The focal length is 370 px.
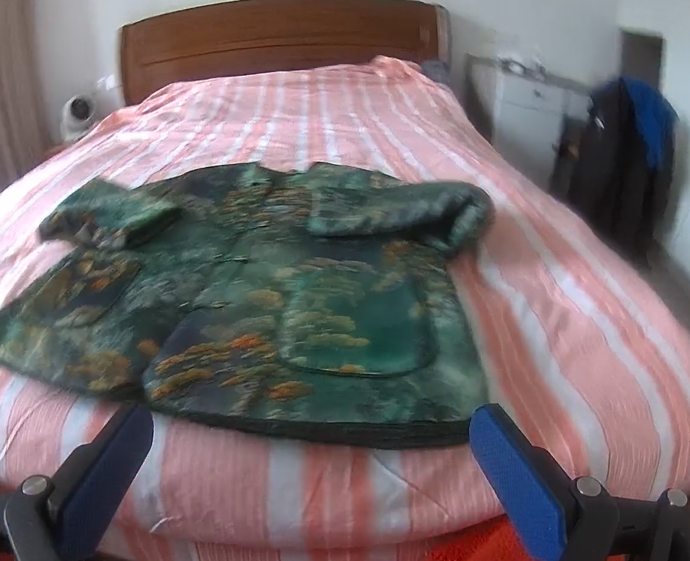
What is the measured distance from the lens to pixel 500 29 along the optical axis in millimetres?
1753

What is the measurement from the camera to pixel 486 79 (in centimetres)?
166.8

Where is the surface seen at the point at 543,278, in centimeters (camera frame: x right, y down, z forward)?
(27.3, -0.6, 46.2)

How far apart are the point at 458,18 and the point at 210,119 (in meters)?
1.570

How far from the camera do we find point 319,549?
26.0 cm

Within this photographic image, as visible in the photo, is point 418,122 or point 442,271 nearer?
point 442,271

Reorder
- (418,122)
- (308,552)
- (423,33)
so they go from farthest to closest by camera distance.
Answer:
(423,33), (418,122), (308,552)

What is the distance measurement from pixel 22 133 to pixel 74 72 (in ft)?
1.724

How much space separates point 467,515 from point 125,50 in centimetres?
242.2

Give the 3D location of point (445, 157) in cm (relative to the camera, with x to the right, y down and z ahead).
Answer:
(25.4, -30.7, 87.8)

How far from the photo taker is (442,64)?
1779 mm

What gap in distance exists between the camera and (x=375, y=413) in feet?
0.886

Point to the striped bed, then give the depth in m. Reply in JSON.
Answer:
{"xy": [578, 316], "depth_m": 0.394}

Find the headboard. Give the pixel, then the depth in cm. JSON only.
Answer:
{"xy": [281, 40], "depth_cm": 166.7}

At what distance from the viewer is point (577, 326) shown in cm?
38.0

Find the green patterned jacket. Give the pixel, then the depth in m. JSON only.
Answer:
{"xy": [244, 298], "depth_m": 0.373}

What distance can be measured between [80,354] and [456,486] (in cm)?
35.0

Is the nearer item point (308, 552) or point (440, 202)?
point (308, 552)

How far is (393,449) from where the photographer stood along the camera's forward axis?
26.7cm

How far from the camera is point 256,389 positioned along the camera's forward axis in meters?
0.278
